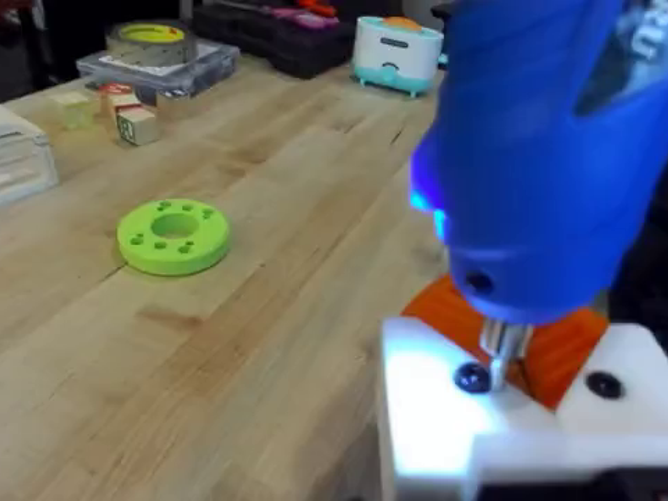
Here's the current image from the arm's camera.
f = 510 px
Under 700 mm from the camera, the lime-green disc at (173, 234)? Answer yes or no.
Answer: Yes
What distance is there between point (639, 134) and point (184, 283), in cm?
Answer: The distance of point (639, 134) from point (184, 283) is about 35.6 cm.
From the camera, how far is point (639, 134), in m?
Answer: The depth of point (639, 134) is 0.104 m.
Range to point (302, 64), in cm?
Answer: The estimated depth of point (302, 64) from the camera is 78.5 cm.
